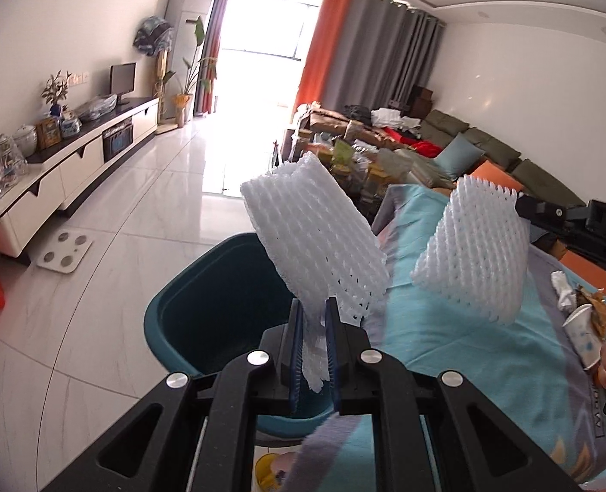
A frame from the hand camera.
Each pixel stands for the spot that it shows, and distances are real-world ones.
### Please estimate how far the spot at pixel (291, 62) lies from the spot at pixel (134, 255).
About 3.0 metres.

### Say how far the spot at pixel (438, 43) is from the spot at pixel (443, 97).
About 0.9 metres.

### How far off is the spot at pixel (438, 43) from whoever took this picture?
About 2.4 metres.

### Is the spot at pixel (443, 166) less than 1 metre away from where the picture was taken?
No.

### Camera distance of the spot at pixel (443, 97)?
About 2.5 metres.

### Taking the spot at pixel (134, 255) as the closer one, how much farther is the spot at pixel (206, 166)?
About 0.8 metres.

